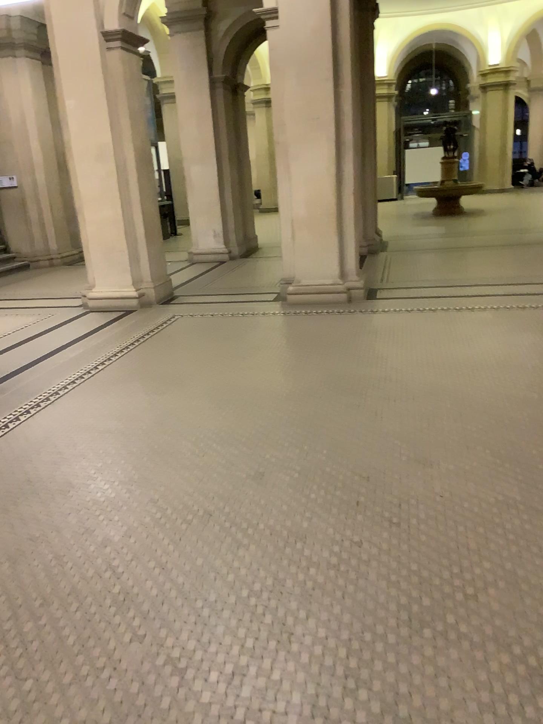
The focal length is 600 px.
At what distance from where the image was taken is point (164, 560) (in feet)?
8.18

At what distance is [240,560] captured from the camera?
2459mm

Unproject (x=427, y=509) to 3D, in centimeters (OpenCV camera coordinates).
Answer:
(71, 70, 272)

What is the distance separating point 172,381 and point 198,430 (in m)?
0.99

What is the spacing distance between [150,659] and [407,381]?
282cm

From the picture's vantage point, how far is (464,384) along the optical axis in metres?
4.17

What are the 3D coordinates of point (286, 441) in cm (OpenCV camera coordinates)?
(9, 51, 353)

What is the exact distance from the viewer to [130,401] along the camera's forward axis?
14.2 feet

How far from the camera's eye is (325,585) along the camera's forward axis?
2.28 meters

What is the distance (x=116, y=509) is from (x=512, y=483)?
1910 millimetres

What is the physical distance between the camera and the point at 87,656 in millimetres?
2016

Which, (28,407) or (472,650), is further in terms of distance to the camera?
(28,407)

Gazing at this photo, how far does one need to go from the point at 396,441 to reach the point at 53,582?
1.93 m

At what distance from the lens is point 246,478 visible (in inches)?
123

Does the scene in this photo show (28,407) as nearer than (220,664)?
No

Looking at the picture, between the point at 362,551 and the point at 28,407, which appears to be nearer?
the point at 362,551

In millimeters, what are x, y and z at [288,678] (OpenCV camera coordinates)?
(57, 1015, 1874)

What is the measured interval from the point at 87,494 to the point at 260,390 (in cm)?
161

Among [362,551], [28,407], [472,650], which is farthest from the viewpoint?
[28,407]

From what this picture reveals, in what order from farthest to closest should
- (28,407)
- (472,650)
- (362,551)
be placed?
(28,407) → (362,551) → (472,650)

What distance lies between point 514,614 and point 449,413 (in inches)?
69.5

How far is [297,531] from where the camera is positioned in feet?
8.63

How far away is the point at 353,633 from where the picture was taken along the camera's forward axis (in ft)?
6.68
